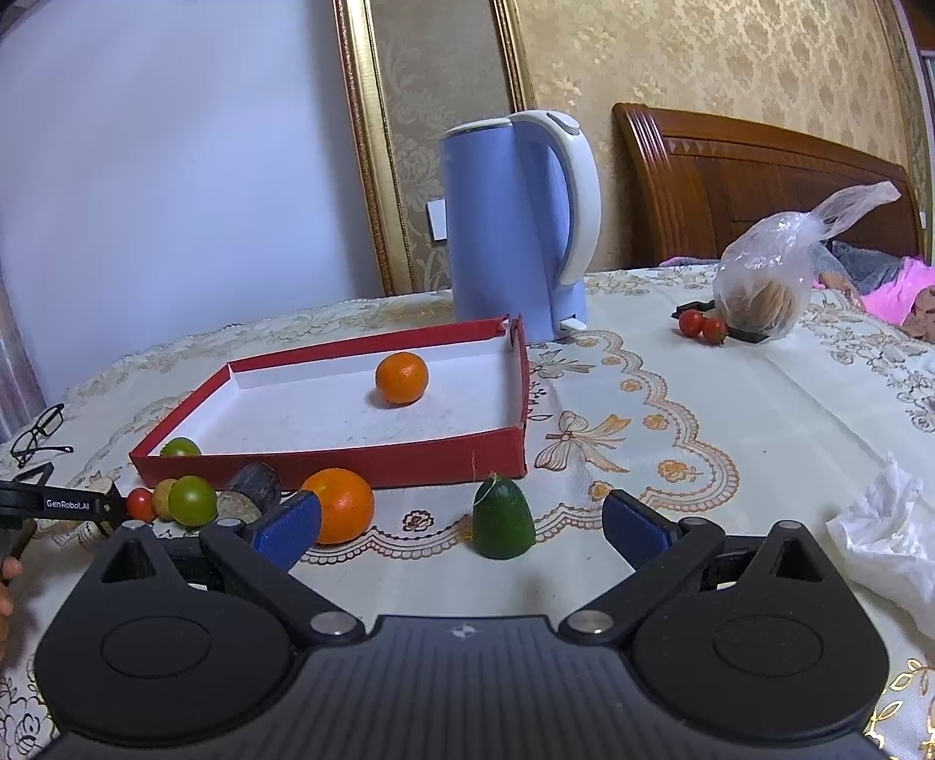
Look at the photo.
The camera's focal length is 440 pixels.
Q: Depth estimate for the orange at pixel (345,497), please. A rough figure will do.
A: Approximately 0.22m
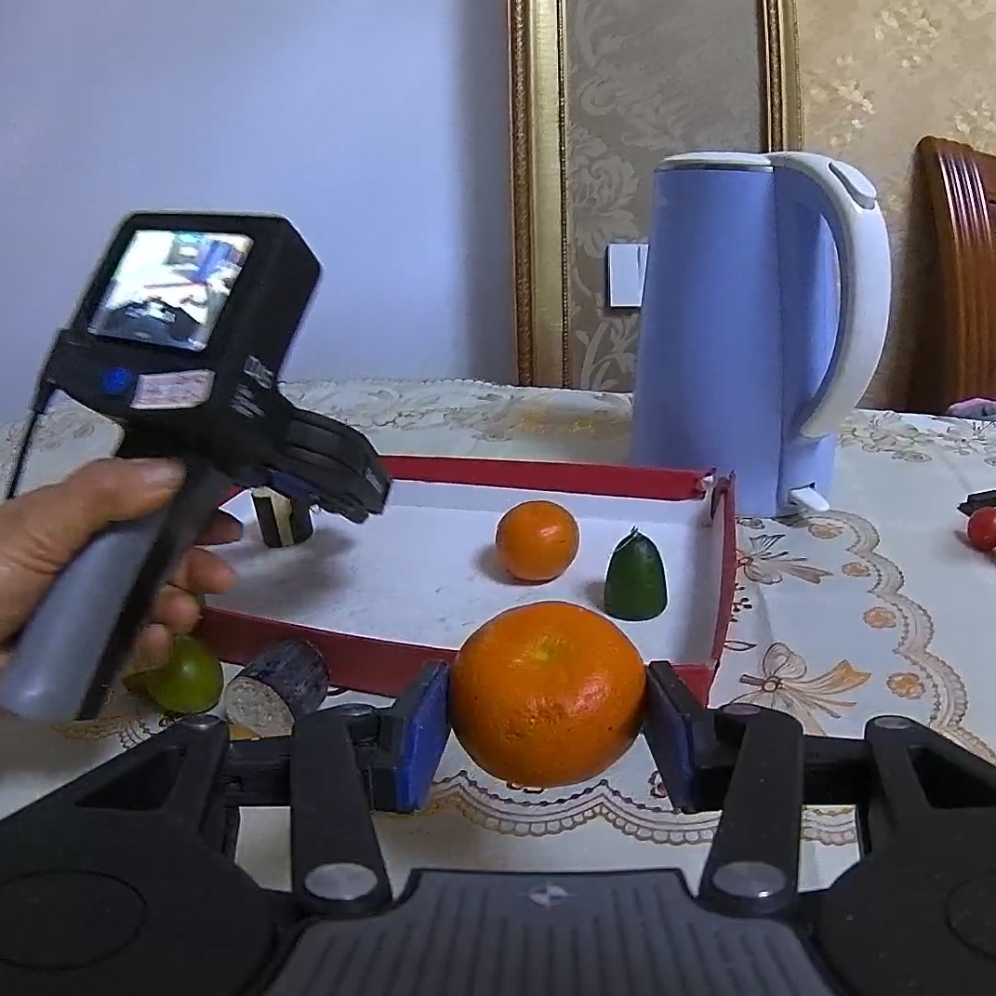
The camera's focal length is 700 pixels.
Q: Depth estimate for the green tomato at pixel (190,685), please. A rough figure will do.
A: Approximately 0.26m
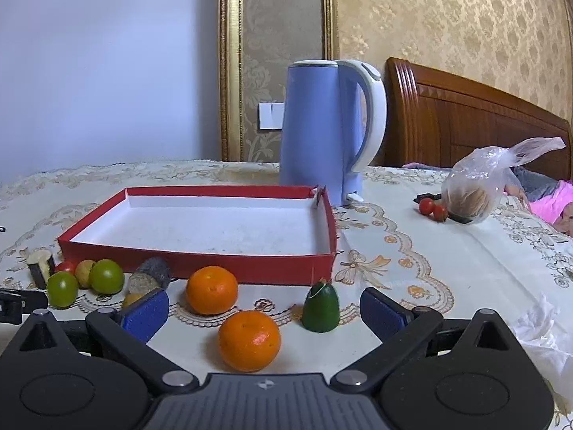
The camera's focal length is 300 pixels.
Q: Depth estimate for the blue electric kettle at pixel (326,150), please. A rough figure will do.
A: Approximately 0.44m
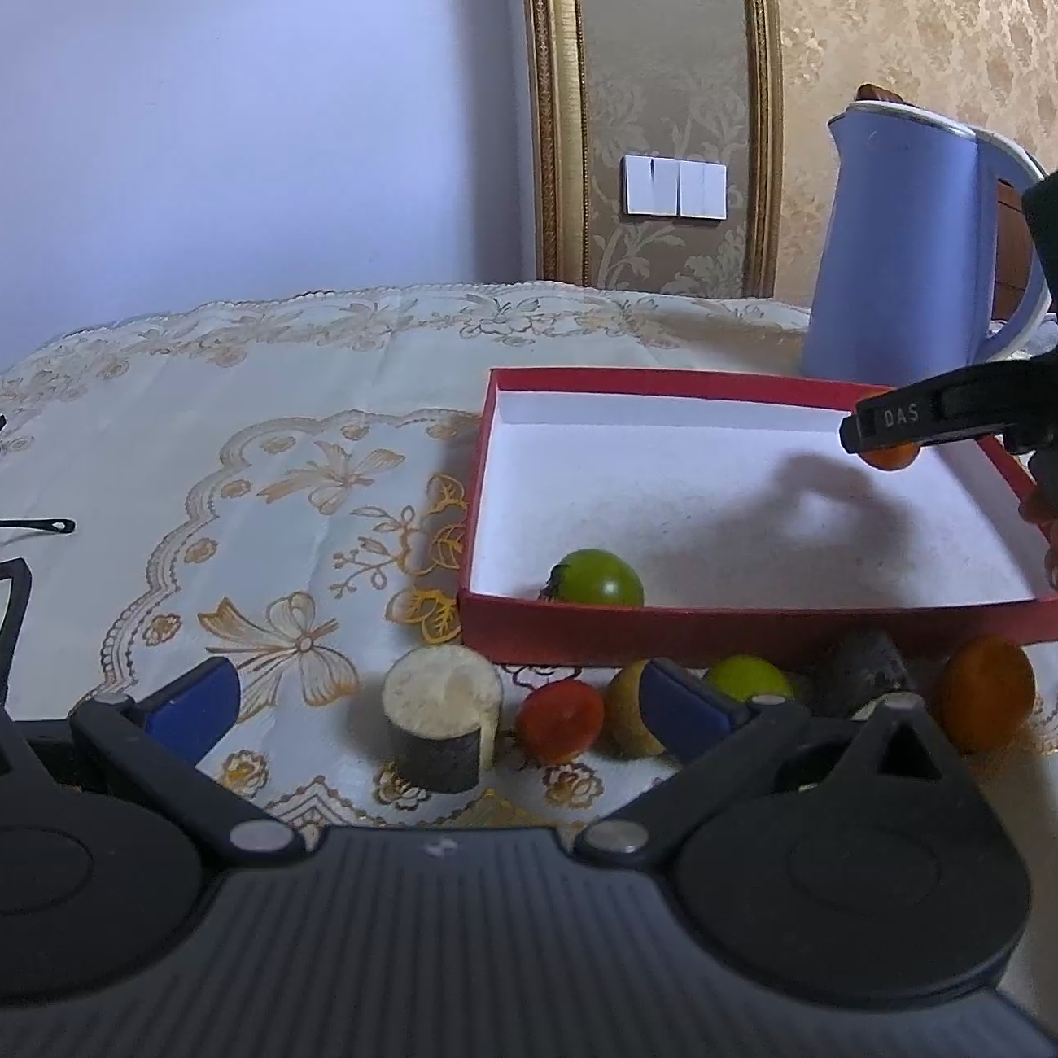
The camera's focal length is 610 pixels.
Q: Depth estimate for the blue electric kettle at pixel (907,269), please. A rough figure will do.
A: Approximately 0.30m
